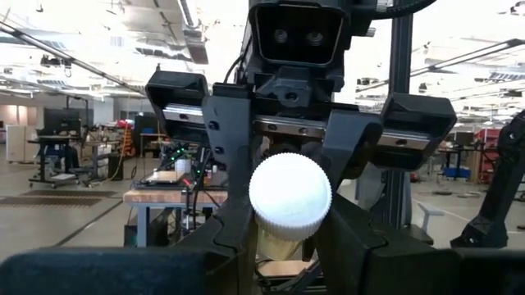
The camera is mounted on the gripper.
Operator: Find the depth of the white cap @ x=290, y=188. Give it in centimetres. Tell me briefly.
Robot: Measured from the camera, the white cap @ x=290, y=188 is 8.3cm away.
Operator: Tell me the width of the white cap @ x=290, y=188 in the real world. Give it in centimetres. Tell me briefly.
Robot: To fit around the white cap @ x=290, y=188, the fingers should spread 2.5cm.
